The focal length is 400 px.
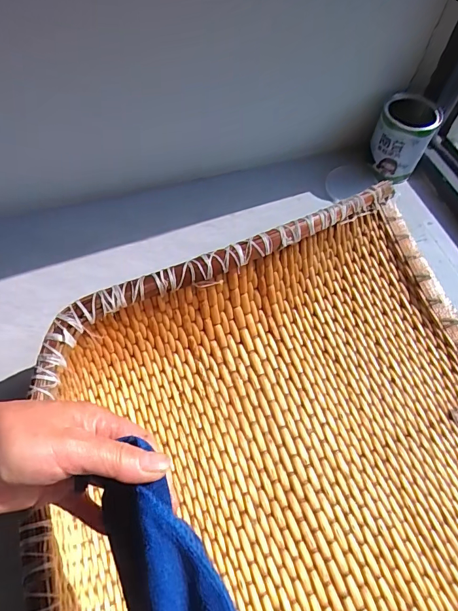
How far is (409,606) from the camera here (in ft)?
1.239

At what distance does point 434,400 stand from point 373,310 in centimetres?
12.8

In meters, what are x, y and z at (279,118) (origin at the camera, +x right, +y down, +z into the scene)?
(0.070, -0.265, 0.572)

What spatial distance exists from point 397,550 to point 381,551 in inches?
0.63

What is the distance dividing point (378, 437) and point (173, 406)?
240mm

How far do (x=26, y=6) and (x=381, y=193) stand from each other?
0.452m

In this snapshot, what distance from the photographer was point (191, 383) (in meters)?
0.482

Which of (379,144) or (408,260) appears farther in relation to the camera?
(379,144)

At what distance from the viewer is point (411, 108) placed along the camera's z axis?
2.192 feet

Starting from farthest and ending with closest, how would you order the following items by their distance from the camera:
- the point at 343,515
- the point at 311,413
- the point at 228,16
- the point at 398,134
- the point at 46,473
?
1. the point at 398,134
2. the point at 311,413
3. the point at 343,515
4. the point at 228,16
5. the point at 46,473

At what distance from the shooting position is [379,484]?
1.434ft

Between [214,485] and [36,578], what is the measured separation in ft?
0.626

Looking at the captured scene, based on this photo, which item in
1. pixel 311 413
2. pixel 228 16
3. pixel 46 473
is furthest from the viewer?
pixel 311 413

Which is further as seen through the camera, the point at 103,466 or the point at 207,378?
the point at 207,378

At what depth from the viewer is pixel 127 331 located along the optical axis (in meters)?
0.449

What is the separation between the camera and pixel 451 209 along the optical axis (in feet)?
2.342

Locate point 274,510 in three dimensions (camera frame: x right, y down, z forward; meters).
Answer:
(0.047, 0.215, 0.417)

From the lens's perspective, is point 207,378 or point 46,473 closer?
point 46,473

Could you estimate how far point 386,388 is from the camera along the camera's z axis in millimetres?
483

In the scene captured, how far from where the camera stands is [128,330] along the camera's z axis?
0.449m

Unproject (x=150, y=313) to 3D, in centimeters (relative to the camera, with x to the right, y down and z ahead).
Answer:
(-8.8, 1.0, 44.9)

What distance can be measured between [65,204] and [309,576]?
0.568m

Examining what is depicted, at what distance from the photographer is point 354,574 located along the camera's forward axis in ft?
1.280
